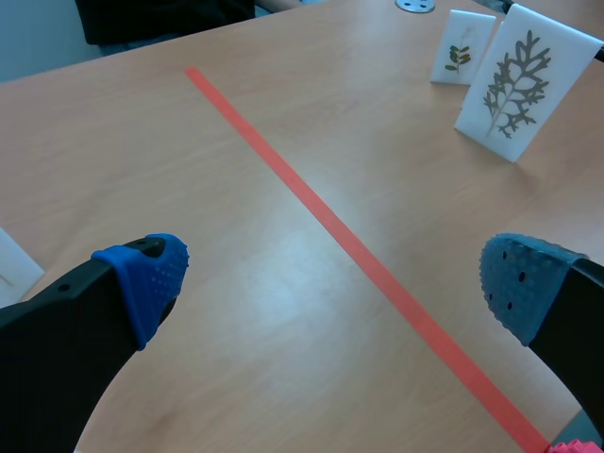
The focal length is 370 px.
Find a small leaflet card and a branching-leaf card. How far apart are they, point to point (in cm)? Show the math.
Small leaflet card: pixel (462, 48), depth ≈ 49.3 cm
Branching-leaf card: pixel (524, 79), depth ≈ 37.4 cm
Difference across the image ≈ 9.2 cm
Depth difference = 49.3 − 37.4 = 11.9 cm
Total distance = √(difference across the image² + depth difference²) = √(9.2² + 11.9²) = 15.0 cm
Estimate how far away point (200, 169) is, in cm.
39.9
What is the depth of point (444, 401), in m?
0.279
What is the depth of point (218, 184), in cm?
38.8
